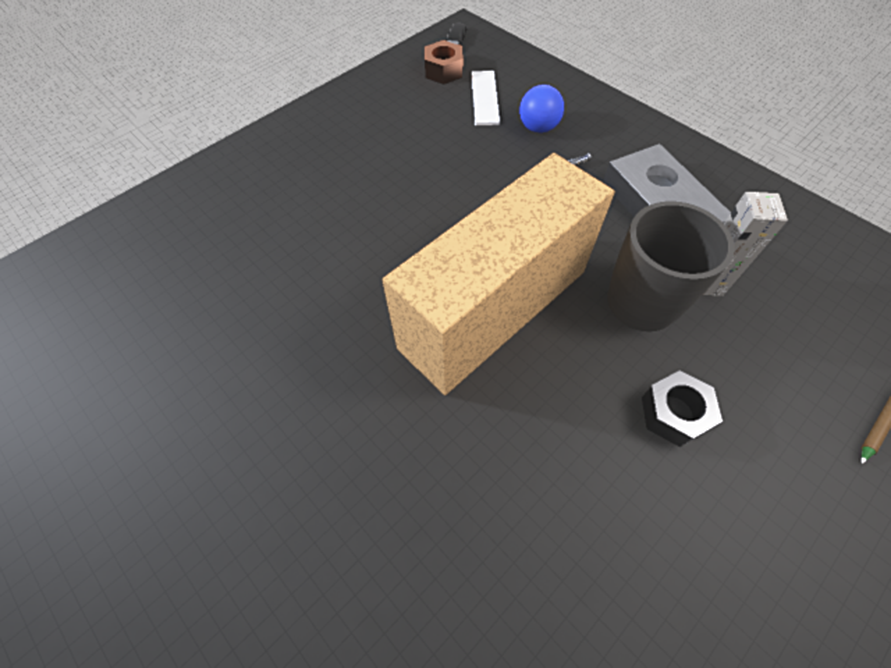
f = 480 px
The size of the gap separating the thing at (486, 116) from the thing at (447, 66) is 1.0 cm.
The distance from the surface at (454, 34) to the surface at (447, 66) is 7.4 cm.
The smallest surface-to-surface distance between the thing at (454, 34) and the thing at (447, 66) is 1.2 cm.
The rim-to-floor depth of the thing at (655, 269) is 6.9 cm.
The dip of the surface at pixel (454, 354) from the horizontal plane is 90°.
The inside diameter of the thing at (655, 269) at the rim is 5.6 cm.
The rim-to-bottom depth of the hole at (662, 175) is 1.1 cm.
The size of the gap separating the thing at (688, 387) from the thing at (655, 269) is 3.8 cm.
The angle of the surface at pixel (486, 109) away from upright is 90°.
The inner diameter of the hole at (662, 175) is 2.6 cm.
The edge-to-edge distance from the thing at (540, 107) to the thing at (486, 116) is 2.1 cm.
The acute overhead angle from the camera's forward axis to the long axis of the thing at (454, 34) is 15°.
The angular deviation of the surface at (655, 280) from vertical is 1°.
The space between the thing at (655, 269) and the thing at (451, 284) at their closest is 1.7 cm.
